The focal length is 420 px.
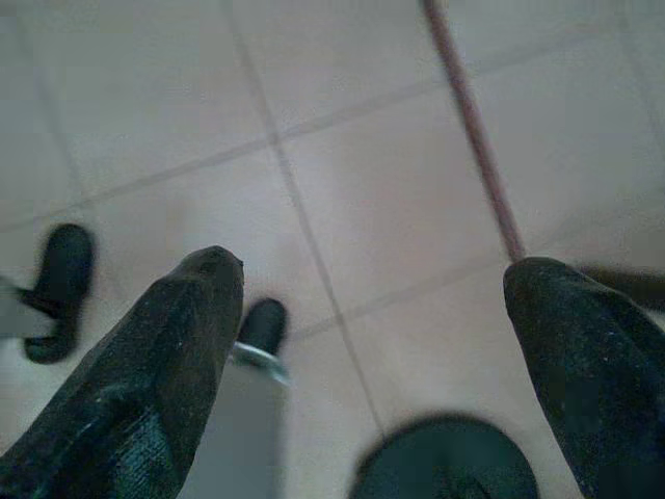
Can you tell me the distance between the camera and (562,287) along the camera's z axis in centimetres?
7.8

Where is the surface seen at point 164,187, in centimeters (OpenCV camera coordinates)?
(-25.1, -8.3, 62.8)

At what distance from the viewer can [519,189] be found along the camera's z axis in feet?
2.290

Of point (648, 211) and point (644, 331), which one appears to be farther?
point (648, 211)

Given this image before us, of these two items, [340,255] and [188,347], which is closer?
[188,347]

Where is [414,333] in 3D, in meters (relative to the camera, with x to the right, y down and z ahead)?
(0.136, 0.147, 0.663)

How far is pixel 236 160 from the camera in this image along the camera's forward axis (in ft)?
2.098

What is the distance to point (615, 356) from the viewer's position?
0.203 feet

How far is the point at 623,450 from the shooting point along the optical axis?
6.1 cm

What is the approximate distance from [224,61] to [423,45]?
0.322 m

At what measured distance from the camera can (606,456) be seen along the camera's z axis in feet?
0.211

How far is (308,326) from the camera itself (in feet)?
2.119

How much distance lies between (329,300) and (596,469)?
0.588 metres

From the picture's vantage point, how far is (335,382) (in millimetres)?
648

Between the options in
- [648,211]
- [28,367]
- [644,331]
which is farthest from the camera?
[648,211]

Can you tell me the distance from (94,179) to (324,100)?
0.372 m

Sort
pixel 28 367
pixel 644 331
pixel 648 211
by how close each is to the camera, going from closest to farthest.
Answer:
pixel 644 331 → pixel 28 367 → pixel 648 211

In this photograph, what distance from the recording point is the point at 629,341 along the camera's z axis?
63 millimetres

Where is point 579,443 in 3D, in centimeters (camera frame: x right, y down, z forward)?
(4.4, 3.5, 7.1)

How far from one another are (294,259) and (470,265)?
28.7 cm

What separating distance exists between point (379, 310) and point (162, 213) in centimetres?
36.8

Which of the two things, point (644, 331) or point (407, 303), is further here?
point (407, 303)

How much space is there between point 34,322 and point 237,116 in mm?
399
